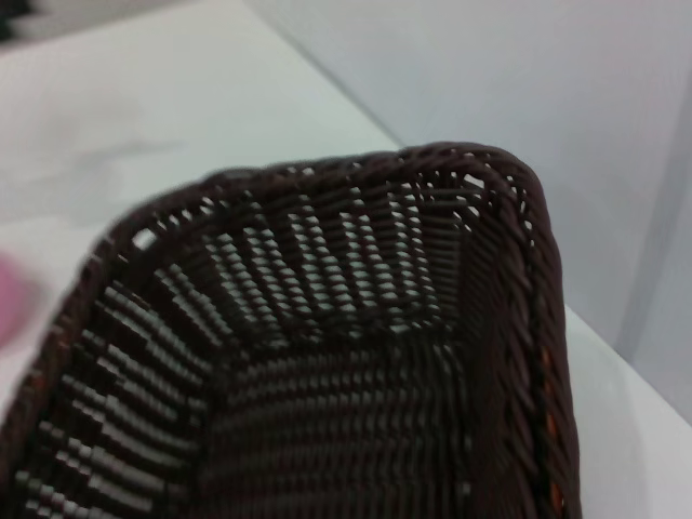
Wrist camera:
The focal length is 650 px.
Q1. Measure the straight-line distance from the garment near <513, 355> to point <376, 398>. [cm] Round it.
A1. Not in view.

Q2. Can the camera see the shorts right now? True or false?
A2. False.

